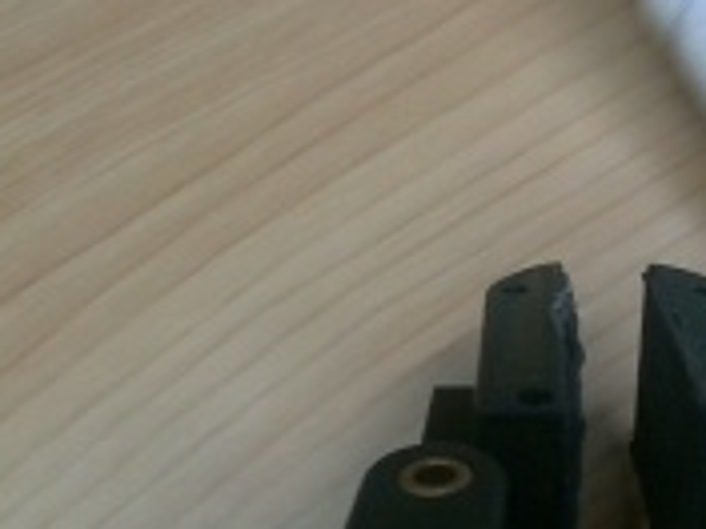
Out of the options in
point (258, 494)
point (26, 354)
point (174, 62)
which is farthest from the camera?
point (174, 62)

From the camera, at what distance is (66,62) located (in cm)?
16.8

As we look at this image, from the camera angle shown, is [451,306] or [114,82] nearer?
[451,306]

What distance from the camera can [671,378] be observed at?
0.262 feet

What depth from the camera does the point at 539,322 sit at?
0.09 m

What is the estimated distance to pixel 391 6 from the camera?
0.16 metres

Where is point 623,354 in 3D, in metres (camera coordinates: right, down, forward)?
(0.035, 0.012, 0.109)

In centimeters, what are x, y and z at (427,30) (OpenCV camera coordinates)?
(1.3, -4.1, 15.4)

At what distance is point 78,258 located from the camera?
0.473ft

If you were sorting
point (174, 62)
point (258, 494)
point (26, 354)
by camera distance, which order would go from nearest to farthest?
point (258, 494)
point (26, 354)
point (174, 62)

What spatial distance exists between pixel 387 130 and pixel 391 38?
0.066ft

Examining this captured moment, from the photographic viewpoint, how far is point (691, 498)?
0.233ft

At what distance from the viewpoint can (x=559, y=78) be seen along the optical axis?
142 millimetres

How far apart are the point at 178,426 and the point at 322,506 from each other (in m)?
0.02

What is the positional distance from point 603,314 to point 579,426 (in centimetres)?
4.0

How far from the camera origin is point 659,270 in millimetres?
95

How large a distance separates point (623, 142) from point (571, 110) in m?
0.01

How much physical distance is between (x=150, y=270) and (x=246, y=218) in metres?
0.02

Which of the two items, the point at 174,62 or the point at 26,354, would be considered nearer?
the point at 26,354

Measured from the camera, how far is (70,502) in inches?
4.84

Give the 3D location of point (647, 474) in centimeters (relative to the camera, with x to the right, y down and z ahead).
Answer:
(3.0, 2.2, 8.5)

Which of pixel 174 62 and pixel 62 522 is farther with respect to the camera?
pixel 174 62

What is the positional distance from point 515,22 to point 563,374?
88mm
